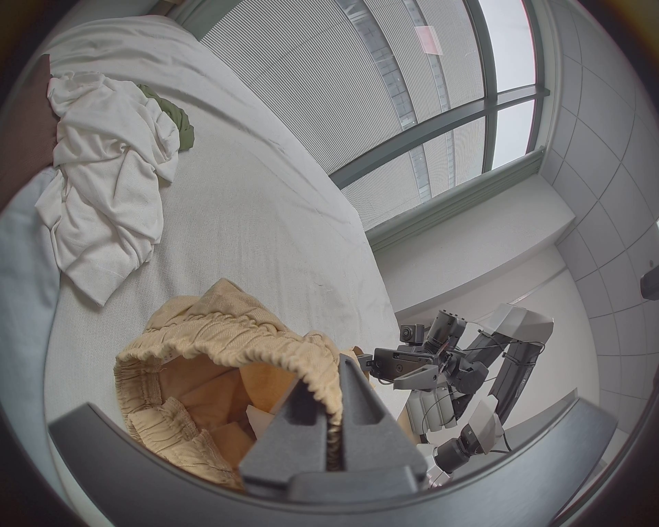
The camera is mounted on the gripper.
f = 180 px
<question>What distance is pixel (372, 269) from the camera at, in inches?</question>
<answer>41.8</answer>
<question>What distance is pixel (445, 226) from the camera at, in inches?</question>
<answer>73.0</answer>
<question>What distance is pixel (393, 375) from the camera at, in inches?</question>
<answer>8.9</answer>
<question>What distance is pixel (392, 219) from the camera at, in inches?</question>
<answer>72.0</answer>
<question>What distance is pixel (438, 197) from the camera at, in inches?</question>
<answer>62.9</answer>
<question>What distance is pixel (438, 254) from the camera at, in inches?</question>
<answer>72.3</answer>
